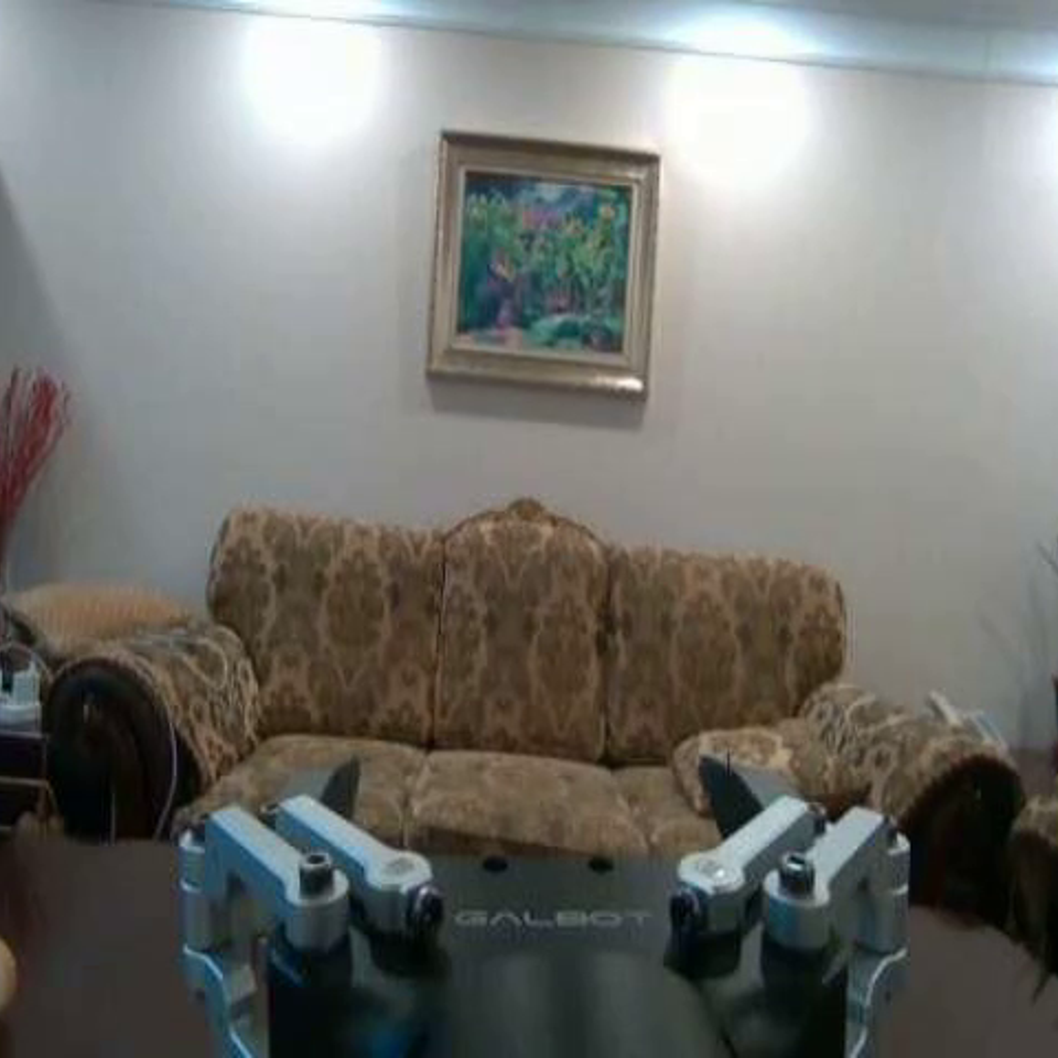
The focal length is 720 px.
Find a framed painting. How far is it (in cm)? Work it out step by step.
Position in the image: (547, 225)
Opposite edges: (434, 256), (654, 272)
Apparent span = sqrt((654 - 434)**2 + (272 - 256)**2) = 221 px
Physical span ~ 79.0 cm
Distance = focal length * physical span / apparent span = 720 * 79.0 / 221 = 257.4 cm
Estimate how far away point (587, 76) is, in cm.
257.8
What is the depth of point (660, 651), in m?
2.23
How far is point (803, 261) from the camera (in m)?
2.58
